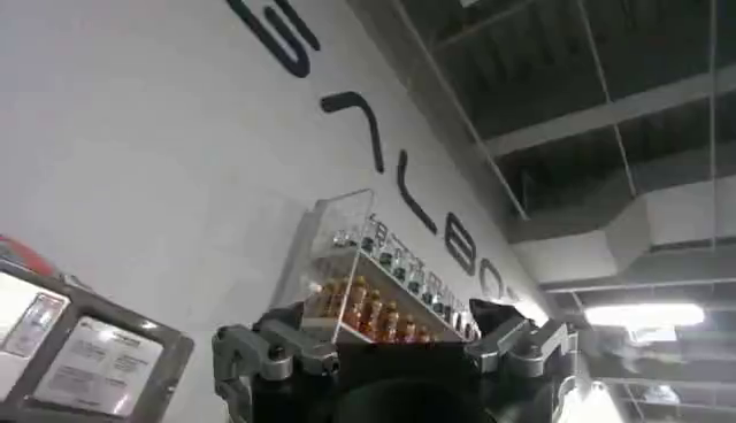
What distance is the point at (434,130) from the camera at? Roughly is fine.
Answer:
1.3 m
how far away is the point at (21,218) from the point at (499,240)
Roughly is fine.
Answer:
1.4 m
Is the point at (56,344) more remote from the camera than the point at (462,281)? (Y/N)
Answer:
N
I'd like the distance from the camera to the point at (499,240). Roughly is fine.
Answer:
1.5 m
